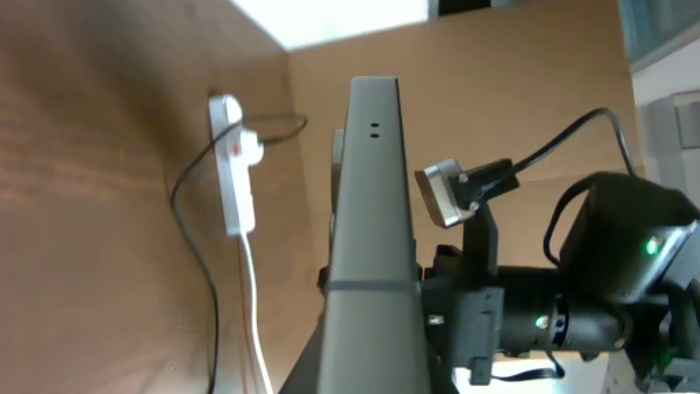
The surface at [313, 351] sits 7.7cm from the camera.
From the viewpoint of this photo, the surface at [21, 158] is 36.6cm away.
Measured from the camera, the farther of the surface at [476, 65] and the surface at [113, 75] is the surface at [476, 65].
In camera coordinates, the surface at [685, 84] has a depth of 296.3cm.
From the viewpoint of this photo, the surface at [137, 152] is 51.1cm away.
